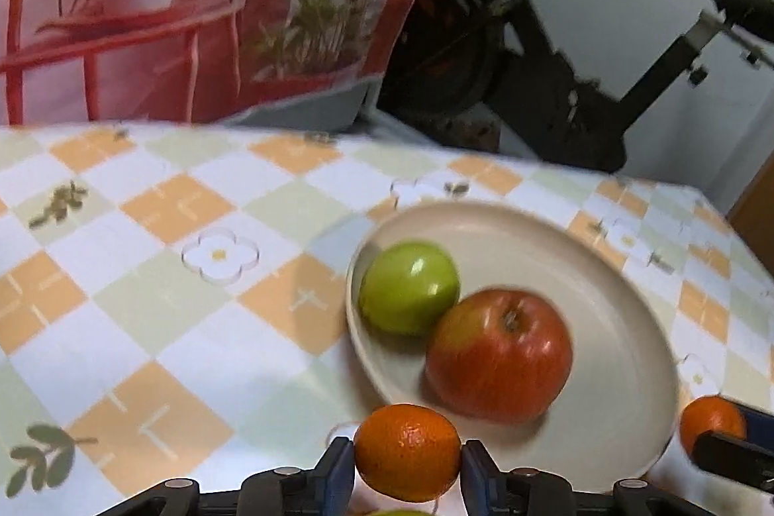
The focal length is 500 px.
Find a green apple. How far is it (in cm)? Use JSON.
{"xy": [408, 287], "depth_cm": 22.6}
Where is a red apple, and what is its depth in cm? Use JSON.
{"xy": [500, 350], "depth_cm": 19.6}
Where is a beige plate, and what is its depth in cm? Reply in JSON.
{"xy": [611, 422], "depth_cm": 25.2}
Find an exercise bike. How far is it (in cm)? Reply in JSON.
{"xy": [453, 60], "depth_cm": 114.2}
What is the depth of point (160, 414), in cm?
19.4
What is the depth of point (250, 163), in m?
0.322
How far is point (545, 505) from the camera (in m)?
0.089
